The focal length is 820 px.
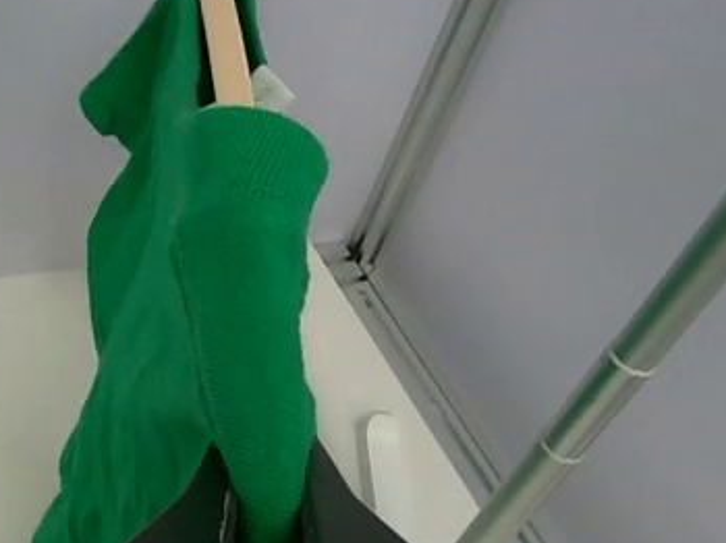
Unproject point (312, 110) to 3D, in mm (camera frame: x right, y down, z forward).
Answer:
(-46, -140, 728)

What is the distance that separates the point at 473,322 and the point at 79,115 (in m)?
0.401

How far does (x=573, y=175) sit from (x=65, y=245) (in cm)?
42.7

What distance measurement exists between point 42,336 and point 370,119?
35.5 centimetres

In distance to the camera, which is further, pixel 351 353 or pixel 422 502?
pixel 351 353

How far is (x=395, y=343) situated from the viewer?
0.822 metres

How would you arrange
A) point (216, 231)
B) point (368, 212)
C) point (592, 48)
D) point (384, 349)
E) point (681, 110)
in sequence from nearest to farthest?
point (216, 231), point (681, 110), point (592, 48), point (384, 349), point (368, 212)

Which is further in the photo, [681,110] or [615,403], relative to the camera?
[681,110]

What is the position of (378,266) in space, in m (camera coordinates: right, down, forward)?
(0.015, -0.004, 0.893)

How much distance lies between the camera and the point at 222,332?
0.375ft

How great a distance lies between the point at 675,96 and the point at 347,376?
1.121ft

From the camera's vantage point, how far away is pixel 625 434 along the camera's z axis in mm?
653

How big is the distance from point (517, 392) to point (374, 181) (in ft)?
0.848

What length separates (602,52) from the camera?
0.633 meters

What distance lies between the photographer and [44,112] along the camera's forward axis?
23.12 inches

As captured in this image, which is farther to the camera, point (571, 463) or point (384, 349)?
point (384, 349)

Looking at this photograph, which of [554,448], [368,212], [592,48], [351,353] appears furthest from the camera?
[368,212]

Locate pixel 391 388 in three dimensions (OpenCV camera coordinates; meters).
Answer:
(0.024, 0.107, 0.739)

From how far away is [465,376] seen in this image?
80.1 centimetres

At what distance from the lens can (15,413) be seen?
59.0cm

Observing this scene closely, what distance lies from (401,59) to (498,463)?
0.376 meters

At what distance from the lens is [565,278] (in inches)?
27.03

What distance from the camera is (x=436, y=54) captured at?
74.7 cm
